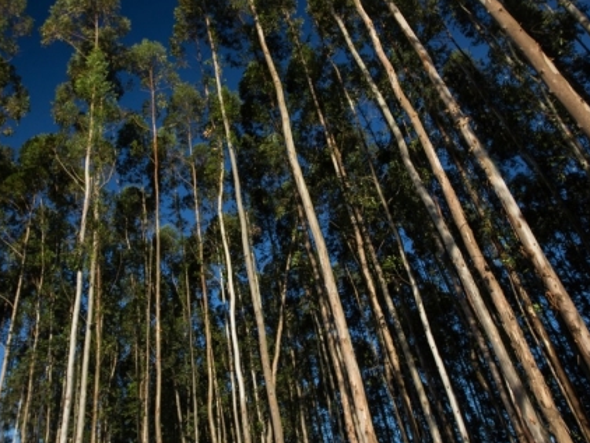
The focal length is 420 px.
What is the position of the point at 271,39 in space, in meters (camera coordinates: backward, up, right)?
(-11.91, 5.47, -0.71)

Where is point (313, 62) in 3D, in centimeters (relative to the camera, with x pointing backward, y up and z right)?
(-1172, 467, 53)

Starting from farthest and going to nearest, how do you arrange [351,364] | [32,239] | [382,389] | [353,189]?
[382,389], [32,239], [353,189], [351,364]

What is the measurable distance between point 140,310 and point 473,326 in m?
12.3

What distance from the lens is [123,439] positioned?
76.0 feet

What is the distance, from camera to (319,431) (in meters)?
18.0

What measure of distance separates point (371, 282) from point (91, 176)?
7.63 metres

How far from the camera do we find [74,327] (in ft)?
29.1

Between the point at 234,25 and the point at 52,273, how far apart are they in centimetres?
1006

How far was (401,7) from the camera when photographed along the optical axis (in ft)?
35.2

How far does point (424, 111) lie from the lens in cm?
1157

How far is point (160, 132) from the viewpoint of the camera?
550 inches

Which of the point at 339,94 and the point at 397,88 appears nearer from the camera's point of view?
the point at 397,88

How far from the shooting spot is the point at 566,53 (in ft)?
34.7

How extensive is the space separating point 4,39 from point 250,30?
10.5 metres

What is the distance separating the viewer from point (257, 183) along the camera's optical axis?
47.2 feet

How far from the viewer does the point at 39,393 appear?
18.2 m

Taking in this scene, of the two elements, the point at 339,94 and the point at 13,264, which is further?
the point at 13,264

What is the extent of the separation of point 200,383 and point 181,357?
1404mm

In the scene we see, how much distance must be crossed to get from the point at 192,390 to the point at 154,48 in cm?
1228

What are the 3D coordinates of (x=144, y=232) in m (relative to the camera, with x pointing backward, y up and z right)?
(-15.74, -0.36, -5.74)

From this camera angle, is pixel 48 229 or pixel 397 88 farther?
pixel 48 229

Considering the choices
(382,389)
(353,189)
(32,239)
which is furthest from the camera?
(382,389)
